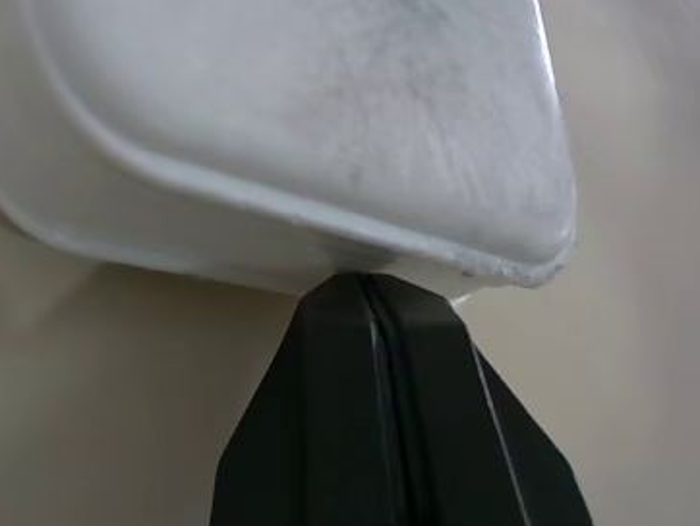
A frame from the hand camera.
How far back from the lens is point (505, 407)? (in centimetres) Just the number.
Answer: 7.1
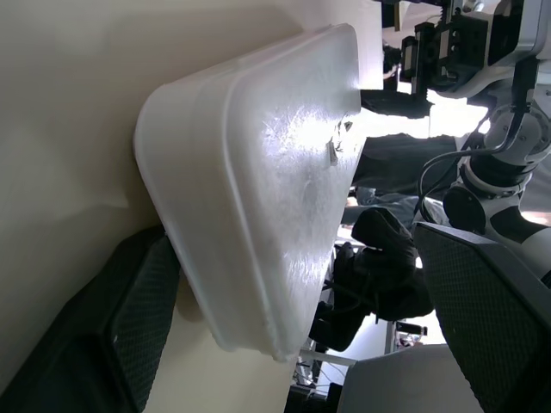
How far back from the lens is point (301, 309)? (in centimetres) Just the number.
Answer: 9.8
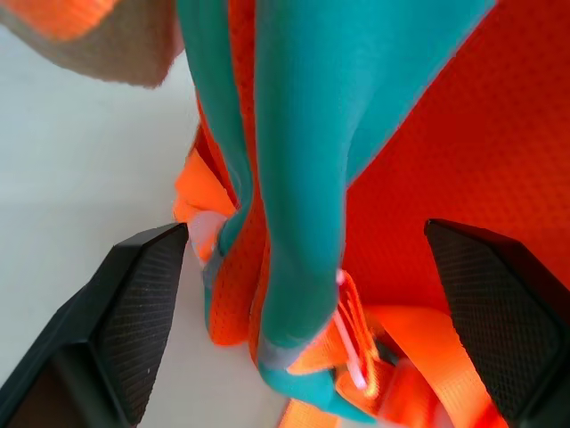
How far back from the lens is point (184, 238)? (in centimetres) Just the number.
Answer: 9.9
